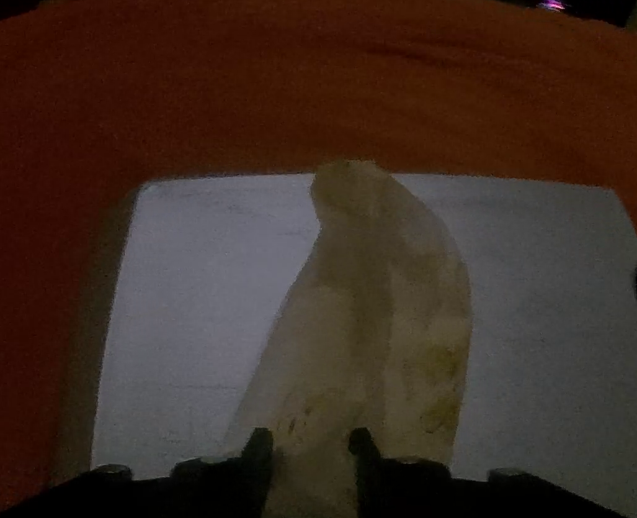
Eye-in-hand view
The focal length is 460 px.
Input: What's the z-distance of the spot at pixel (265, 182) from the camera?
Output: Close to 27.5 centimetres.
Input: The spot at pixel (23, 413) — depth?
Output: It's roughly 20.3 centimetres from the lens.
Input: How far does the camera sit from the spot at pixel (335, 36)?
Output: That's 42.4 centimetres.
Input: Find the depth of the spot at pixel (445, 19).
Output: Maybe 47.2 centimetres.
